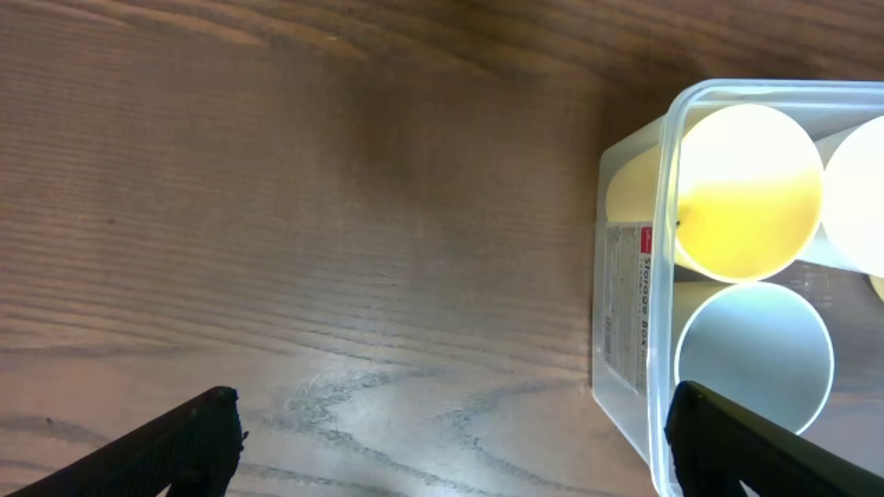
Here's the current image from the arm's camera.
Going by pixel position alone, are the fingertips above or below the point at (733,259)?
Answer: below
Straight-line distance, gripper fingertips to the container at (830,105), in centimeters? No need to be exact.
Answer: 22
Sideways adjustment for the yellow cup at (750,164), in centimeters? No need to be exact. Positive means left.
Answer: -15
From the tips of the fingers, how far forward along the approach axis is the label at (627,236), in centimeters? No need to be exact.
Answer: 13
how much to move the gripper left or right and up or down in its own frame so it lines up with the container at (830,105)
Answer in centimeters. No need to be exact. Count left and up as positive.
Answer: [-17, 4]
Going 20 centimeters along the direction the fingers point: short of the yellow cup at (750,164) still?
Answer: no
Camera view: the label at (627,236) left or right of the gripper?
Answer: right
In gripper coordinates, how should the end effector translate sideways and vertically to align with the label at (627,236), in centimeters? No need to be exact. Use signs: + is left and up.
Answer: [-9, -2]
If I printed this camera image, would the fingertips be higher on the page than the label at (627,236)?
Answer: no
